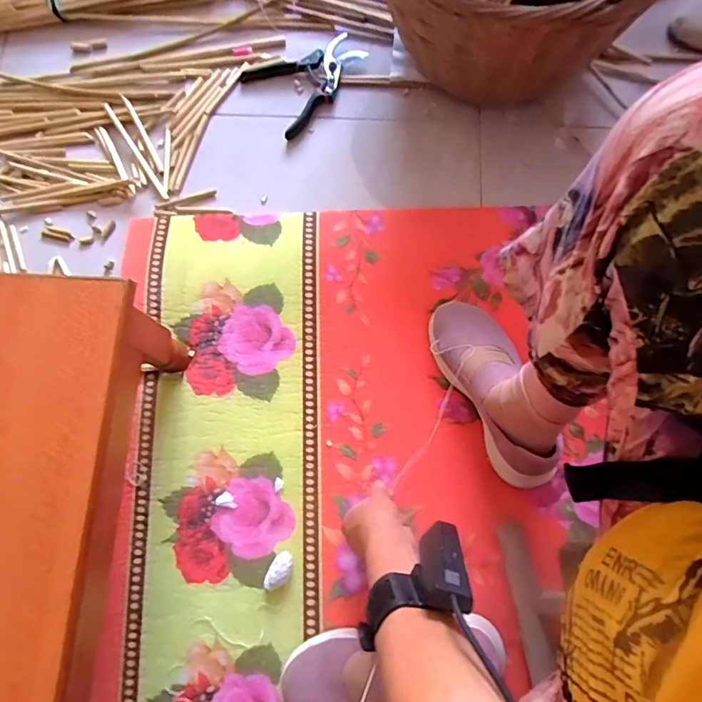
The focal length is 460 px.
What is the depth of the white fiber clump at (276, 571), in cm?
58.1
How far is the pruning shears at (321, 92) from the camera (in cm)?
75.3
